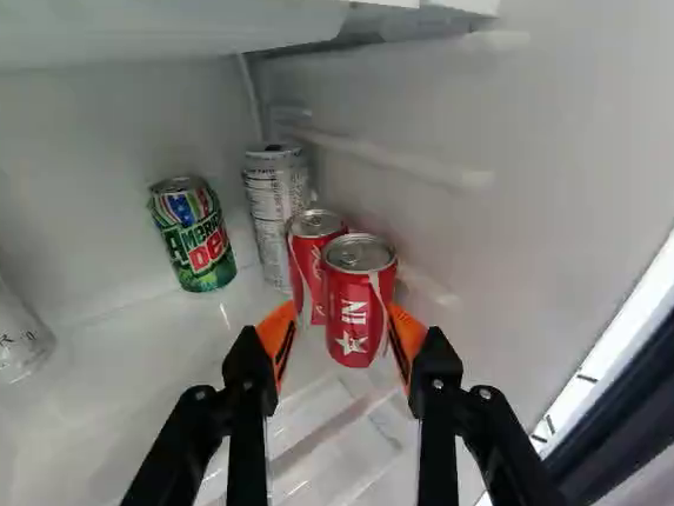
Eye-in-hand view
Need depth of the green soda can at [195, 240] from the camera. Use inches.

11.3 in.

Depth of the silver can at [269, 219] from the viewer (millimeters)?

271 mm.

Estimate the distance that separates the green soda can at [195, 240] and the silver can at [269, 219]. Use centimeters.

8.5 cm.

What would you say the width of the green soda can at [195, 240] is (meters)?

0.060 m.

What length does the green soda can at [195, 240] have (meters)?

0.127 m.

